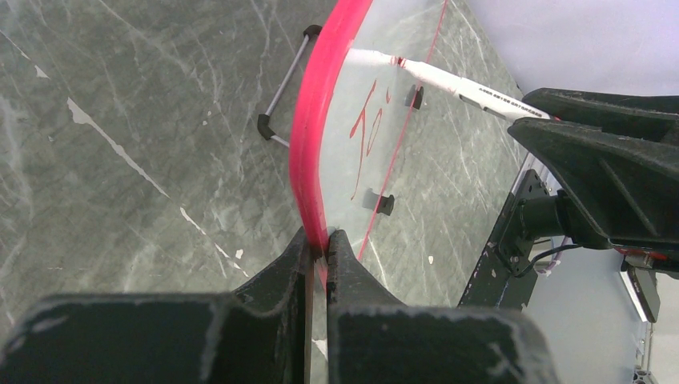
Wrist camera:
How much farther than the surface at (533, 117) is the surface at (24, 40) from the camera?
3.5 inches

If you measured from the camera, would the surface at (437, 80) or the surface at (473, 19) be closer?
the surface at (437, 80)

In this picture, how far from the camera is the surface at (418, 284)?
16.4 inches

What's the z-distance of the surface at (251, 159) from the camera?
12.8 inches

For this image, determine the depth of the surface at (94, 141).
10.2 inches

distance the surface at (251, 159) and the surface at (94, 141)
4.8 inches

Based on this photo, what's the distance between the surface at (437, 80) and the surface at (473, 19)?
21.8 inches

